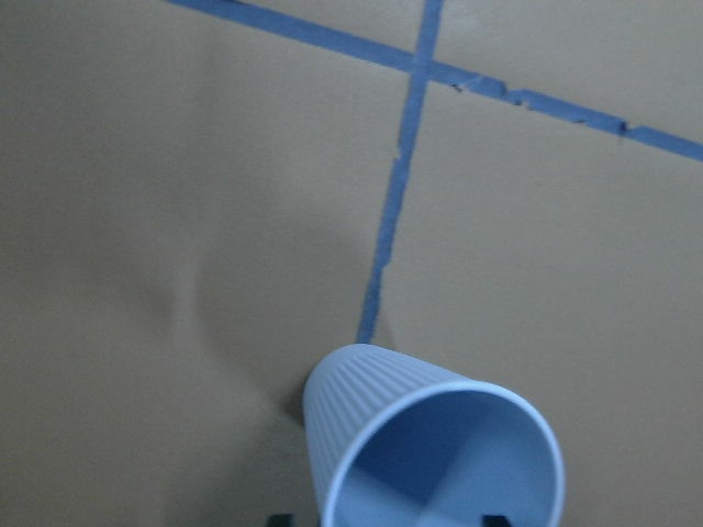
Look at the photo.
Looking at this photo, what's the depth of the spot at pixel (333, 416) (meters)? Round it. That's 0.18 m.
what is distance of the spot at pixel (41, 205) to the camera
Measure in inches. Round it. That's 8 in.
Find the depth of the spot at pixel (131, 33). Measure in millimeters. The spot at pixel (131, 33) sits about 216 mm away.
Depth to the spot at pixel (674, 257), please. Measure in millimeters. The depth is 306 mm.
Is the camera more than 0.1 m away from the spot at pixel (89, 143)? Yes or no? Yes.
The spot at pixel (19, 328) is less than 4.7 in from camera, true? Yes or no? No.
